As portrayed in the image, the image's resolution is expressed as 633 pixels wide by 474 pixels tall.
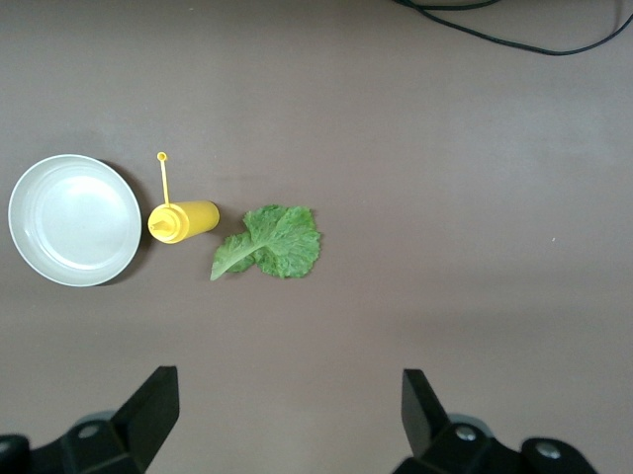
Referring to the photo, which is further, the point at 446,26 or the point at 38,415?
the point at 38,415

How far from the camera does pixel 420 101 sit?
56.2 centimetres

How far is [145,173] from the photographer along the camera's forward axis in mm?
580

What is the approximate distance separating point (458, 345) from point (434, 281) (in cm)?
11.1

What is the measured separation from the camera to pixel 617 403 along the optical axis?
61.2 cm

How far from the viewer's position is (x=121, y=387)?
24.49 inches

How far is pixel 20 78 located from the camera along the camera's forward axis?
1.855 ft

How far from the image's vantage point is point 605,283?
590 millimetres

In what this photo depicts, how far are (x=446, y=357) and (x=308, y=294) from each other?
0.797ft

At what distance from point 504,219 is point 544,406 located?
314 mm

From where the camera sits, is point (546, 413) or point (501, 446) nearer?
point (501, 446)

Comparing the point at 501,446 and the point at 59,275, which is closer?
the point at 501,446

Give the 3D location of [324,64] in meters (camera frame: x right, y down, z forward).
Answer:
(0.009, -0.255, 0.557)

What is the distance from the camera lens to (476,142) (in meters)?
0.568

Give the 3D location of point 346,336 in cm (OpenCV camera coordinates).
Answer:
(4.4, 15.5, 60.5)

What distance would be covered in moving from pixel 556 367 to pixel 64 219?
2.644 feet

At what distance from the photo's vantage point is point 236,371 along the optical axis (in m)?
0.616

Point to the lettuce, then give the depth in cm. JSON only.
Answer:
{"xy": [272, 242], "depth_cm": 56.9}
